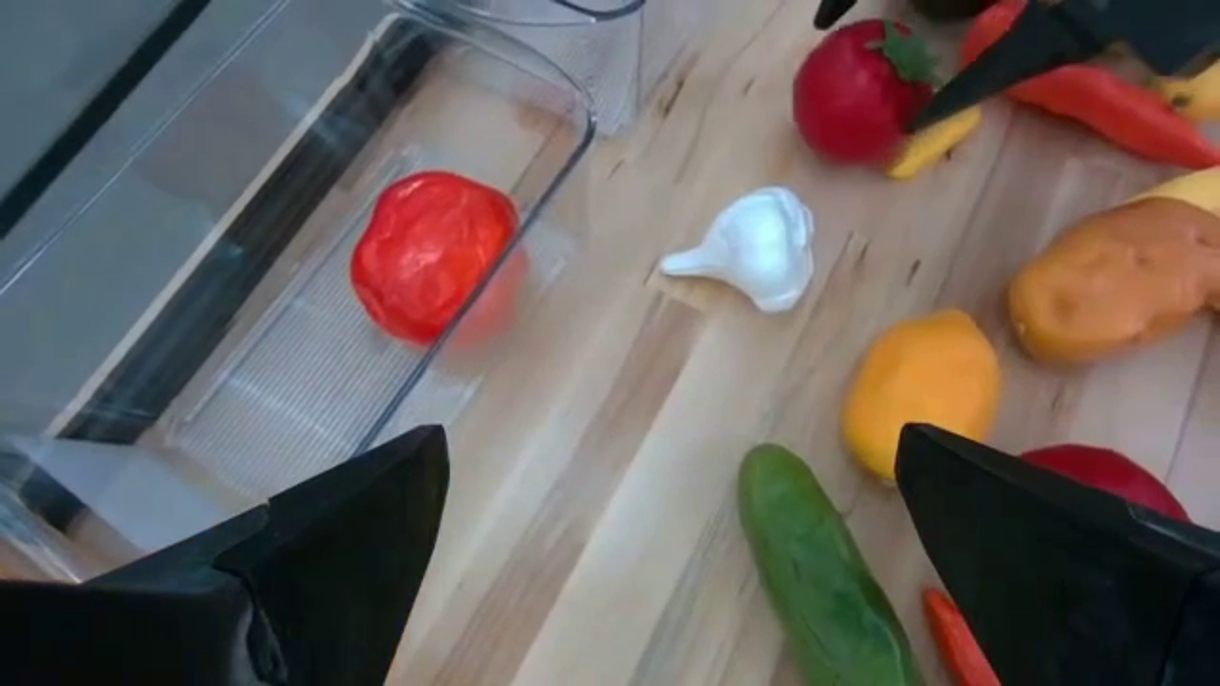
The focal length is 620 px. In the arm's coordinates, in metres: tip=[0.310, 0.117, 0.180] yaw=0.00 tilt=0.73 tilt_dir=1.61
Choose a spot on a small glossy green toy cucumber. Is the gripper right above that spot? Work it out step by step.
Small glossy green toy cucumber: pixel (845, 631)
Where the gripper would land: (653, 540)
Offset right in the image ≈ 0.073 m
Offset up in the image ≈ -0.037 m
Image right, in the arm's axes = (cos(yaw), sin(yaw)) = (cos(0.00), sin(0.00)) = (1.000, 0.000)
Image up, in the arm's axes = (-sin(yaw), cos(yaw)) = (0.000, 1.000)
Move = offset right × image right + offset up × image up = 0.073 × (1.000, 0.000) + (-0.037) × (0.000, 1.000) = (0.073, -0.037) m
Goal = tip + move = (0.310, 0.117) + (0.073, -0.037) = (0.383, 0.080) m
Distance to move = √(0.073² + (-0.037)²) = 0.082 m
Lined up (within 0.02 m)? 0.082 ≥ 0.02, so no
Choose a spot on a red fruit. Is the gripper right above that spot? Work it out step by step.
Red fruit: pixel (866, 79)
Where the gripper would land: (653, 540)
Offset right in the image ≈ 0.102 m
Offset up in the image ≈ 0.199 m
Image right, in the arm's axes = (cos(yaw), sin(yaw)) = (cos(0.00), sin(0.00)) = (1.000, 0.000)
Image up, in the arm's axes = (-sin(yaw), cos(yaw)) = (0.000, 1.000)
Move = offset right × image right + offset up × image up = 0.102 × (1.000, 0.000) + 0.199 × (0.000, 1.000) = (0.102, 0.199) m
Goal = tip + move = (0.310, 0.117) + (0.102, 0.199) = (0.412, 0.316) m
Distance to move = √(0.102² + 0.199²) = 0.224 m
Lined up (within 0.02 m)? 0.224 ≥ 0.02, so no
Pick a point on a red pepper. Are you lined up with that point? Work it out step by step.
Red pepper: pixel (1077, 92)
Where the gripper would land: (653, 540)
Offset right in the image ≈ 0.228 m
Offset up in the image ≈ 0.222 m
Image right, in the arm's axes = (cos(yaw), sin(yaw)) = (cos(0.00), sin(0.00)) = (1.000, 0.000)
Image up, in the arm's axes = (-sin(yaw), cos(yaw)) = (0.000, 1.000)
Move = offset right × image right + offset up × image up = 0.228 × (1.000, 0.000) + 0.222 × (0.000, 1.000) = (0.228, 0.222) m
Goal = tip + move = (0.310, 0.117) + (0.228, 0.222) = (0.538, 0.339) m
Distance to move = √(0.228² + 0.222²) = 0.318 m
Lined up (within 0.02 m)? 0.318 ≥ 0.02, so no
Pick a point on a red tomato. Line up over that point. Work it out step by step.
Red tomato: pixel (443, 227)
Where the gripper would land: (653, 540)
Offset right in the image ≈ -0.089 m
Offset up in the image ≈ 0.125 m
Image right, in the arm's axes = (cos(yaw), sin(yaw)) = (cos(0.00), sin(0.00)) = (1.000, 0.000)
Image up, in the arm's axes = (-sin(yaw), cos(yaw)) = (0.000, 1.000)
Move = offset right × image right + offset up × image up = -0.089 × (1.000, 0.000) + 0.125 × (0.000, 1.000) = (-0.089, 0.125) m
Goal = tip + move = (0.310, 0.117) + (-0.089, 0.125) = (0.221, 0.242) m
Distance to move = √((-0.089)² + 0.125²) = 0.153 m
Lined up to begin with (within 0.02 m)? 0.153 ≥ 0.02, so no
